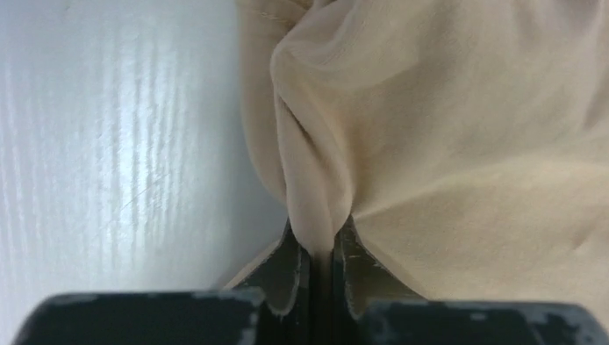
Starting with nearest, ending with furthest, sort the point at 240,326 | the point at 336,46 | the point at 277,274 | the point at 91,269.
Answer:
the point at 240,326 < the point at 277,274 < the point at 336,46 < the point at 91,269

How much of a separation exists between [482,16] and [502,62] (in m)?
0.019

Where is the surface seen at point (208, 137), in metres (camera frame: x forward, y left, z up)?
(0.139, 0.034, 0.013)

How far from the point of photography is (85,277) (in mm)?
149

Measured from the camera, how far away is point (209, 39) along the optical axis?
12.8 centimetres

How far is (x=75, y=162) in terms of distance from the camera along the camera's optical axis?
0.441ft

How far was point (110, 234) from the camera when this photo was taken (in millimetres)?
145

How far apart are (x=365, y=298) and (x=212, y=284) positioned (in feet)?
0.341

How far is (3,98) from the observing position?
0.124m

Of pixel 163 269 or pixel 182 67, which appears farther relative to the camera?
pixel 163 269

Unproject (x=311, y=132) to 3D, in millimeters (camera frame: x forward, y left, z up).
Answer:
(127, -3, 13)

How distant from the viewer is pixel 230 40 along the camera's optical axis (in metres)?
0.129

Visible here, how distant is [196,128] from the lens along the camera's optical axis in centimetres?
13.7

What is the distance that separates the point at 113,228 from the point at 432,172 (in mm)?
122

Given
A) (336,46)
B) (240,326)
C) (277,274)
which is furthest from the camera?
(336,46)

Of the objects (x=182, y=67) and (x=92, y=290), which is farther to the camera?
(x=92, y=290)

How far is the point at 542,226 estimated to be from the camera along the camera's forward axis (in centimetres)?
16.9

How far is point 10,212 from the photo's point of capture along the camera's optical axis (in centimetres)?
13.6

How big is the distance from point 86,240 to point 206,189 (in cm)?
4.7

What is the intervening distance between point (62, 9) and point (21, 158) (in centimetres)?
5.1

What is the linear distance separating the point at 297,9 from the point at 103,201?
0.315 ft

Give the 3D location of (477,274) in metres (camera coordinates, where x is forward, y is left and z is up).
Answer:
(0.169, -0.080, -0.047)

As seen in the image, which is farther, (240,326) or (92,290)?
(92,290)
